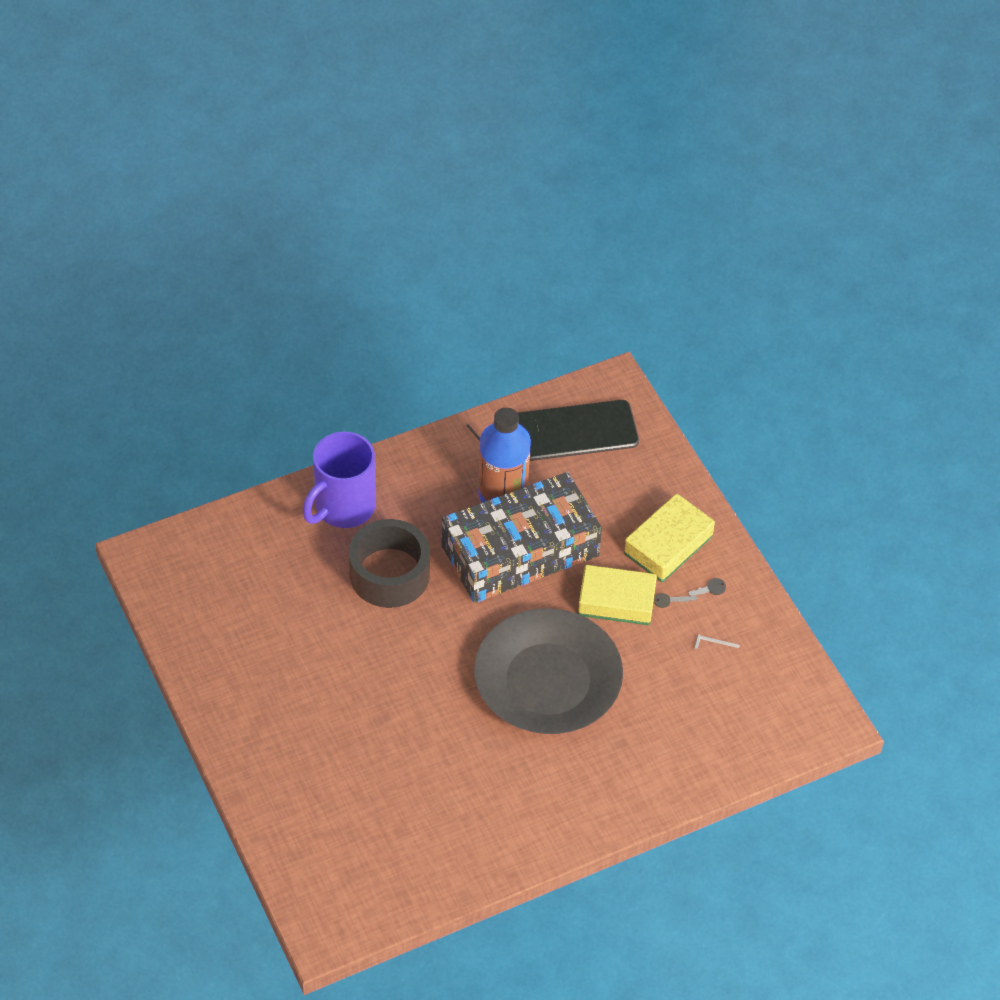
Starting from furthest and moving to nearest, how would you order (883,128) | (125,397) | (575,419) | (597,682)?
1. (883,128)
2. (125,397)
3. (575,419)
4. (597,682)

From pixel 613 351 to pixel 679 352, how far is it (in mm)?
111

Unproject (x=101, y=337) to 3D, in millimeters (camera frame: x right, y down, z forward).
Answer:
(-665, -271, 4315)

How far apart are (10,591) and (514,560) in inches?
47.26

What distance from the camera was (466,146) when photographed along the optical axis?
459.7cm

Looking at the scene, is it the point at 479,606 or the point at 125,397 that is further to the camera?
the point at 125,397

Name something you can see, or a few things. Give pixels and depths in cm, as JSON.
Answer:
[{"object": "phone", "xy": [580, 429], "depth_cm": 328.3}, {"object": "bottle", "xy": [503, 456], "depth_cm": 312.5}]

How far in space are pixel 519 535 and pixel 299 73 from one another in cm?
181.8

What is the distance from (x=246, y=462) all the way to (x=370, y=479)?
105.6cm

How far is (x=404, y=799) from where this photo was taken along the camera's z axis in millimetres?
2969

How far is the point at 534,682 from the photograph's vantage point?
3.062 m

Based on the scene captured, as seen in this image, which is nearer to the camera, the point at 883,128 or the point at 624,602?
the point at 624,602

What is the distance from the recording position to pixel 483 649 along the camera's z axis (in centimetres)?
306.7

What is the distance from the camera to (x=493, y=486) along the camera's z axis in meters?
3.173

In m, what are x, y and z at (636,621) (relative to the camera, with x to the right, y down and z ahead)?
(0.164, 0.146, 3.115)

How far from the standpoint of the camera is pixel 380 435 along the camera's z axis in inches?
165.69

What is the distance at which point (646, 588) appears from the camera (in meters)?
3.114

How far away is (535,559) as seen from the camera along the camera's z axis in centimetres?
311.6
